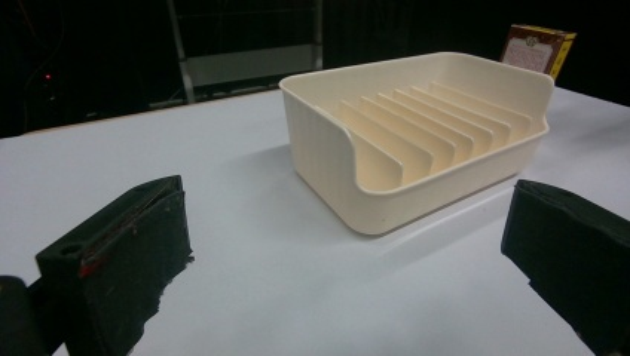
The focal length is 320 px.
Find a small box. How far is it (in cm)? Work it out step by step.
Position in the image: (537, 48)
Edge pixels: (508, 37), (564, 56)
Size in the image = sqrt((564 - 508)^2 + (56 - 37)^2) = 59 px
Physical size: about 6.2 cm
Depth = focal length * physical size / size in the image = 320 * 6.2 / 59 = 33.6 cm
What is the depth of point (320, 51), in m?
1.895
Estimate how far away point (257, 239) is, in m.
0.255
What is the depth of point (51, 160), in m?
0.351
